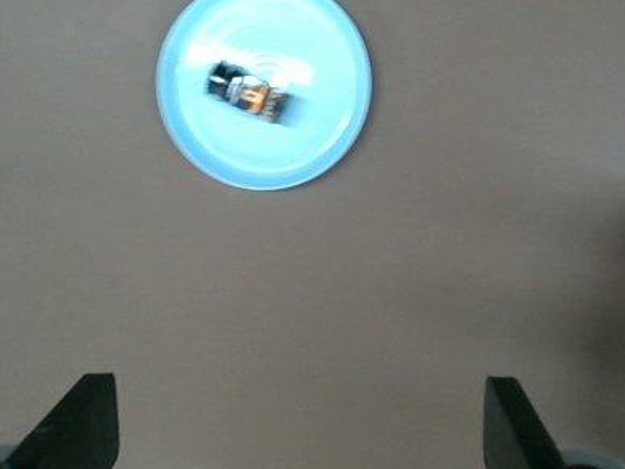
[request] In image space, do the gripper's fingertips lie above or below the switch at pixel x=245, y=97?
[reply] Below.
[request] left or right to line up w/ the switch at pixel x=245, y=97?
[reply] Left.
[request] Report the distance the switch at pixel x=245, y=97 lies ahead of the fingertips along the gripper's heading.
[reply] About 0.375 metres.
